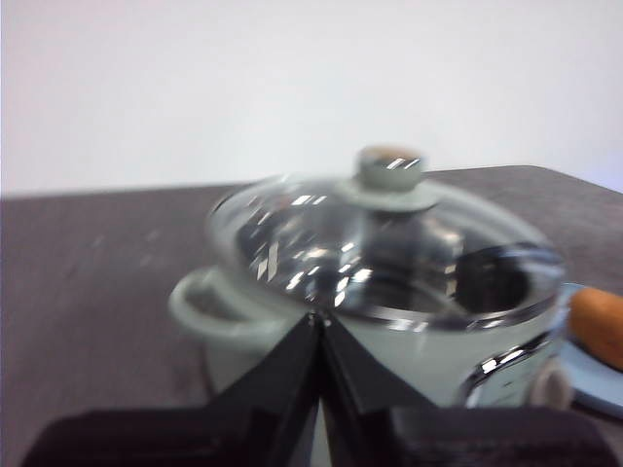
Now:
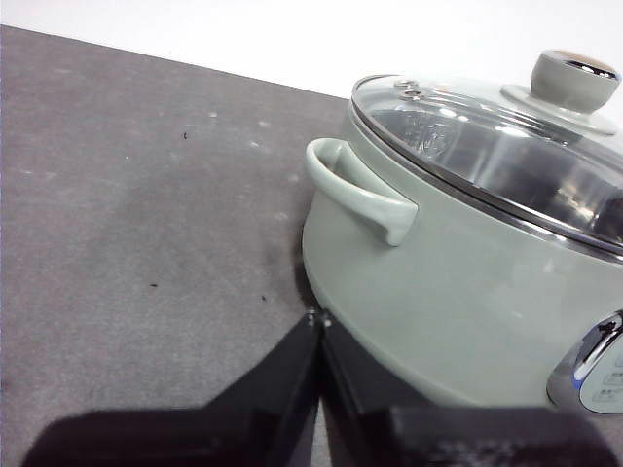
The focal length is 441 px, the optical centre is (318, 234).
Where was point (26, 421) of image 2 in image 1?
out of view
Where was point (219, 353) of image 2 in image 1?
out of view
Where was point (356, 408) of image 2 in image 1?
on the gripper
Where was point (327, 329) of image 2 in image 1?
on the gripper
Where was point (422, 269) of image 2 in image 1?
hidden
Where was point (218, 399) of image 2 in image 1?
on the gripper
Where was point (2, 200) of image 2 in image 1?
out of view
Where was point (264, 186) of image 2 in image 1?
[163, 304]
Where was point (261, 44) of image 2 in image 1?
[134, 156]
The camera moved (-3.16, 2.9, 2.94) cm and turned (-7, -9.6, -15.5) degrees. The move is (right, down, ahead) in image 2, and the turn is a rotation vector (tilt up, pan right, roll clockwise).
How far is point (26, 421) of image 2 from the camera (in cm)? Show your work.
Same point in image 1: out of view, so can't triangulate
Estimated depth ≈ 20.4 cm
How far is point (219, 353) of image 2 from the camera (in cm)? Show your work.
Same point in image 1: out of view, so can't triangulate
Estimated depth ≈ 26.2 cm
